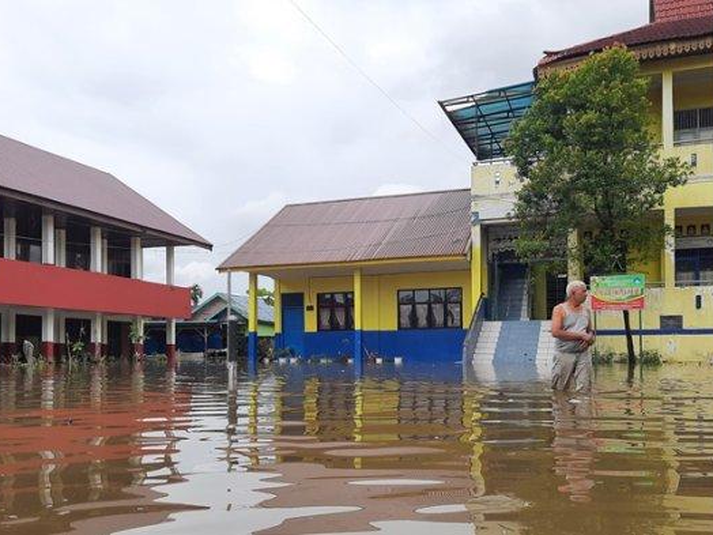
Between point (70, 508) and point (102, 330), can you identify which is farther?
point (102, 330)

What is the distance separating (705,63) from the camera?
2348 cm

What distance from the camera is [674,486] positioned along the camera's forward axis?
12.0 ft

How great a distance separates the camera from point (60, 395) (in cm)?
1113

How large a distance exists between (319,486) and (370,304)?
89.4 ft

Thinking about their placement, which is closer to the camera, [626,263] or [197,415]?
[197,415]

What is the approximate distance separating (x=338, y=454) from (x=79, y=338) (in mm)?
28545

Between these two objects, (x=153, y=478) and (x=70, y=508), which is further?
(x=153, y=478)

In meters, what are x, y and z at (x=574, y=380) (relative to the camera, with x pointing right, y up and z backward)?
(2.52, -1.30, -9.17)

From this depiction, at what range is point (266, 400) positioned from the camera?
965 centimetres

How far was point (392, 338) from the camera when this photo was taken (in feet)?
100

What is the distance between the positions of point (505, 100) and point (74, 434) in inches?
882

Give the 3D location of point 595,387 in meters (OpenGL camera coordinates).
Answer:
(3.47, -1.74, -11.55)

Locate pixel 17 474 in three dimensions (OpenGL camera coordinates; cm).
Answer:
(-182, -111, -433)

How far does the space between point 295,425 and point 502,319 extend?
22.1m

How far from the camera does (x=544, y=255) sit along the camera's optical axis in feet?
76.4

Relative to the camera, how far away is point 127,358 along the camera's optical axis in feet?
110

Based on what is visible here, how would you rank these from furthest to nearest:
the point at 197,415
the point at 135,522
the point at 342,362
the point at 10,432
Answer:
the point at 342,362 > the point at 197,415 > the point at 10,432 > the point at 135,522

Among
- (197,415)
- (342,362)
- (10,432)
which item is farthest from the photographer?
(342,362)

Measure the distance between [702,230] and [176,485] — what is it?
24.9 m

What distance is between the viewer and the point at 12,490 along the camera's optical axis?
3857 millimetres

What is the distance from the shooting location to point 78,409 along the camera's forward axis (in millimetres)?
8723

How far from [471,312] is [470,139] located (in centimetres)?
717
